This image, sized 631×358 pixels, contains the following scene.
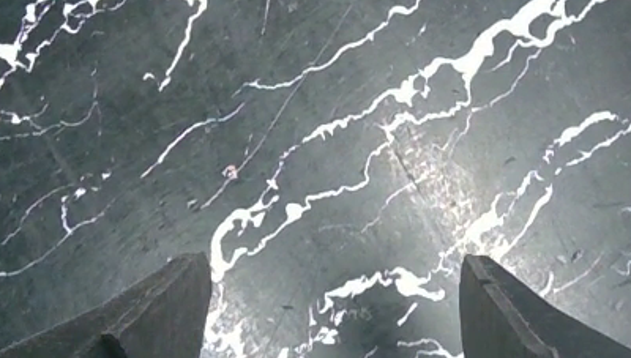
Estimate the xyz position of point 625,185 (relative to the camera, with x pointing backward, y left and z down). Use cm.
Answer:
(-27.7, -13.0, 0.3)

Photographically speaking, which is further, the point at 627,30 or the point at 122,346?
the point at 627,30

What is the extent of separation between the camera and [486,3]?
293 millimetres

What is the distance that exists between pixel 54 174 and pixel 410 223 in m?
0.156

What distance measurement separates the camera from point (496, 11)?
0.292 m

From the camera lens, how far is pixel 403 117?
0.956 ft

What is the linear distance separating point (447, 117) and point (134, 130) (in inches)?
5.33

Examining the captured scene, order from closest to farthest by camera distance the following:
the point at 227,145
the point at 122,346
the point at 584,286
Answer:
the point at 122,346 < the point at 584,286 < the point at 227,145

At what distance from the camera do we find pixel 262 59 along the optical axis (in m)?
0.301

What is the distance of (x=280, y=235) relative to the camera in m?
0.291

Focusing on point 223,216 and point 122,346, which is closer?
point 122,346

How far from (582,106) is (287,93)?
126 millimetres

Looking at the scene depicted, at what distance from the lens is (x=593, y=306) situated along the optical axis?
0.895 ft

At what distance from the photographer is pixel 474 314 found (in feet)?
0.417

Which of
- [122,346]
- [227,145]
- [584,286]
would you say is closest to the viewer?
[122,346]

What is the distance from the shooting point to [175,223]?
297mm

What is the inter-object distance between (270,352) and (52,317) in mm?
95

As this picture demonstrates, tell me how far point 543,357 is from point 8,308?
0.891 ft

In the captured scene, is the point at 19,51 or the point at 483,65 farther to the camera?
the point at 19,51

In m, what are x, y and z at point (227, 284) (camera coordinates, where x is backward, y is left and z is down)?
(-0.291, 0.036, 0.045)

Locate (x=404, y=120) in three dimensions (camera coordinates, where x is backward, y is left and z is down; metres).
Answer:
(-0.291, -0.038, -0.025)

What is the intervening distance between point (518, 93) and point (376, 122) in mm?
62

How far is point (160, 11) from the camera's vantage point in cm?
30.9
